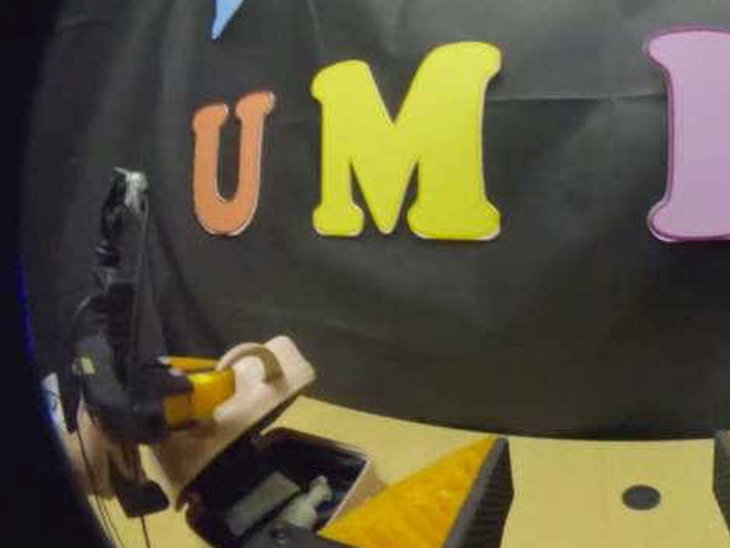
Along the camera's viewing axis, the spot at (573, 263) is 641 millimeters out.
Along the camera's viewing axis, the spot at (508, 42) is 645 millimeters out.
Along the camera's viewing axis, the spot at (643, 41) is 544 millimeters out.
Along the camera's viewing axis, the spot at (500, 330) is 725 millimeters out.
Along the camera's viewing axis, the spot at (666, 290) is 596 millimeters out.
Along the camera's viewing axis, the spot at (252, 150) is 935 millimeters out.
